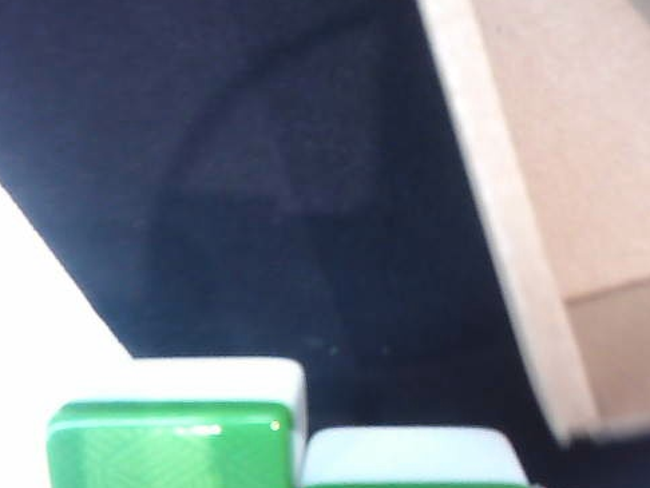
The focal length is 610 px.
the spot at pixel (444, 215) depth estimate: 13.8cm
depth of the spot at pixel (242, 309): 15.3cm
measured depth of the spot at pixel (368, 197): 14.2cm
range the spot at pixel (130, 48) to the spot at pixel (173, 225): 4.2cm
